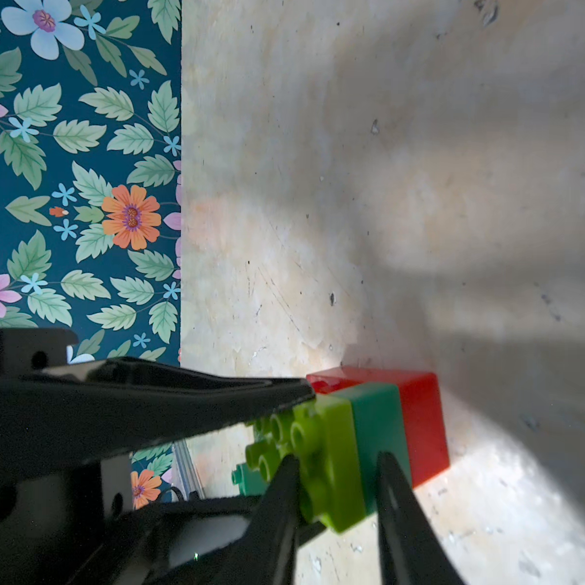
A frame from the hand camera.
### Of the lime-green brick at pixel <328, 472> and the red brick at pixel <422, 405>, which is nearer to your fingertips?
The lime-green brick

